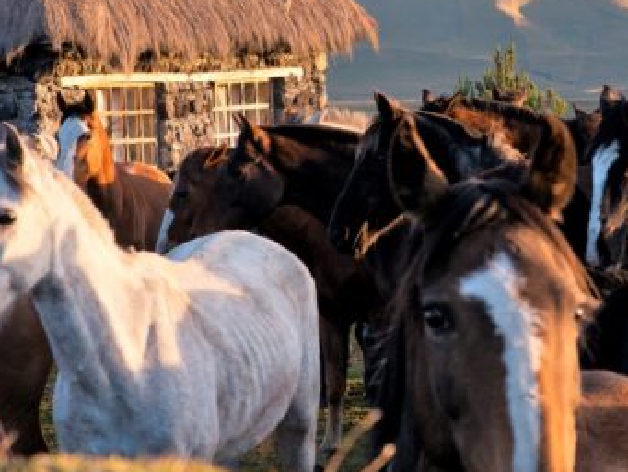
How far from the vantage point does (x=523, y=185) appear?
14.2ft

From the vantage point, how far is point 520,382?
12.8 feet

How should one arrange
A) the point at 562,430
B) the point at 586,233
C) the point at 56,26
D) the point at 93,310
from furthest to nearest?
the point at 56,26
the point at 586,233
the point at 93,310
the point at 562,430

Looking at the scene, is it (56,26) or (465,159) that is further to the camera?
(56,26)

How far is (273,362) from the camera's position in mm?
7644

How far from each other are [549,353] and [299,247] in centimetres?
846

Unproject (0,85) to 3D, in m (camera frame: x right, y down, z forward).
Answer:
(-3.89, -1.88, 22.19)

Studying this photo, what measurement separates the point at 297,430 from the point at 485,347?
4.45 metres

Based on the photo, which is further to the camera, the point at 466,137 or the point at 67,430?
the point at 466,137

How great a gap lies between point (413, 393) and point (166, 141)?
19854 millimetres

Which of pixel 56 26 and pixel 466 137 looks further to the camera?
pixel 56 26

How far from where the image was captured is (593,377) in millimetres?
5848

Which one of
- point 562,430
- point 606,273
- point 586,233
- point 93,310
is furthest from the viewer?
point 586,233

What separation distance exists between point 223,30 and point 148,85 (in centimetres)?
132

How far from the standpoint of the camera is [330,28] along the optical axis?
87.1ft

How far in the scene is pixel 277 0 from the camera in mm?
26240

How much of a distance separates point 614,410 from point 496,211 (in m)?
1.49

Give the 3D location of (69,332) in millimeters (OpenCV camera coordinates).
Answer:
(-870, 343, 6380)

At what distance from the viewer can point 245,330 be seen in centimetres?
737

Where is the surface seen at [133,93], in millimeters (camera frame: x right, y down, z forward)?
(-2441, -1939, 24004)

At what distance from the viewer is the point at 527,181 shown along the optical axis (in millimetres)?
4345

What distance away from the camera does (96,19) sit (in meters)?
22.2

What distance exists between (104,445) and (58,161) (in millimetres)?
8890
